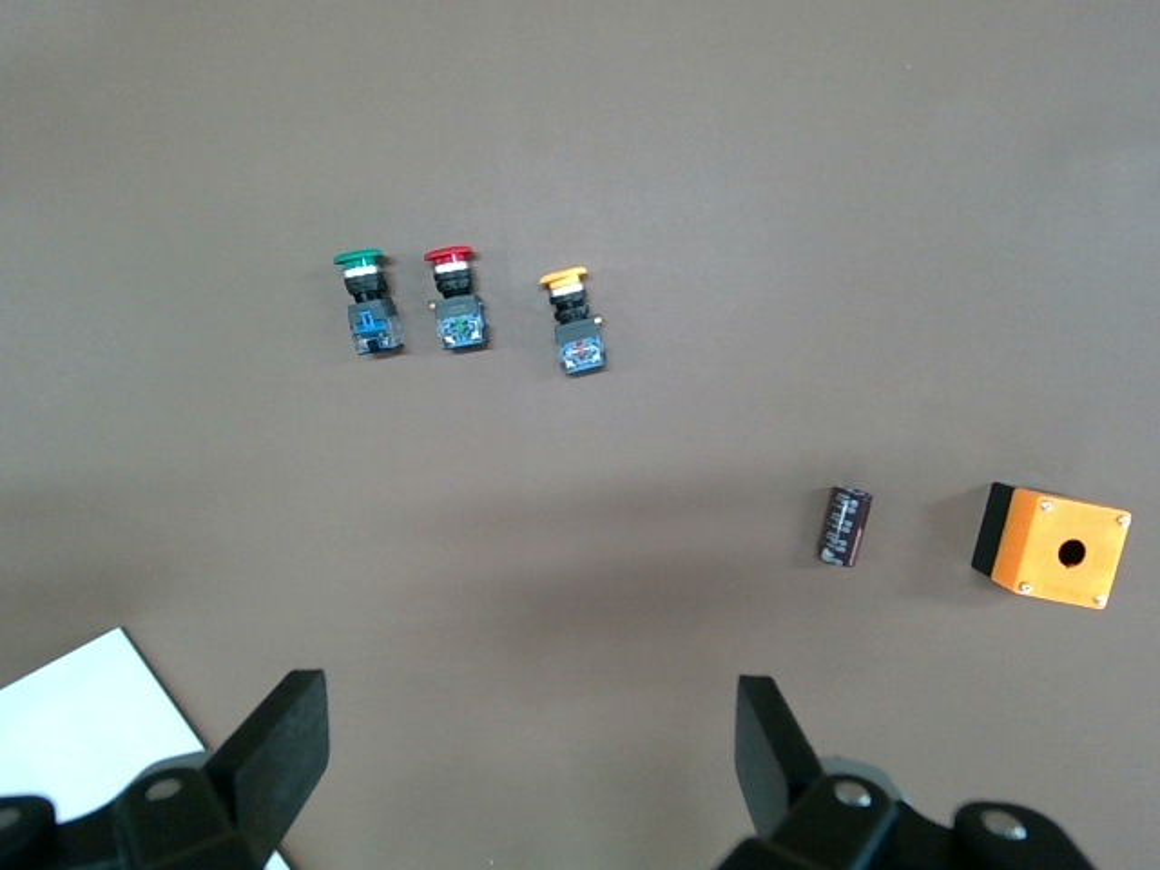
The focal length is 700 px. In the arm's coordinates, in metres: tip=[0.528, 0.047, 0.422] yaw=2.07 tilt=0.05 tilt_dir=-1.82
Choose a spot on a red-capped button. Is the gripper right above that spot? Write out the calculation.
Red-capped button: at (461, 252)
Spot straight below the gripper: (584, 465)
Offset right in the picture ≈ -0.093 m
Offset up in the picture ≈ 0.172 m
Picture right, in the arm's axes = (cos(yaw), sin(yaw)) = (cos(2.07), sin(2.07)) = (-0.479, 0.878)
Picture up, in the arm's axes = (-sin(yaw), cos(yaw)) = (-0.878, -0.479)
Move = offset right * picture right + offset up * picture up = -0.093 * (-0.479, 0.878) + 0.172 * (-0.878, -0.479) = (-0.106, -0.164) m
Target = tip + move = (0.528, 0.047) + (-0.106, -0.164) = (0.422, -0.117) m
Length of the move = sqrt((-0.106)^2 + (-0.164)^2) = 0.195 m
Lined up (within 0.02 m)? 0.195 >= 0.02, so no
